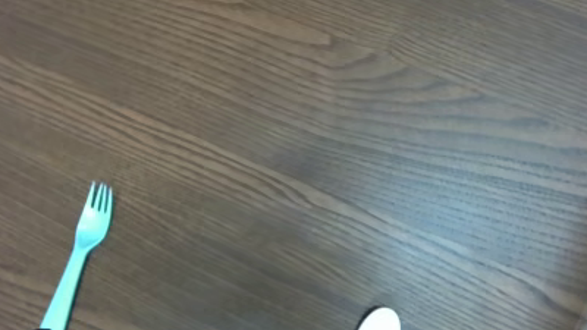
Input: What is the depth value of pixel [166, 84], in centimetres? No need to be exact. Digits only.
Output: 41
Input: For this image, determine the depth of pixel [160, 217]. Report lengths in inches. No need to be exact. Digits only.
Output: 15
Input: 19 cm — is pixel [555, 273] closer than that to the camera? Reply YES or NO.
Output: NO
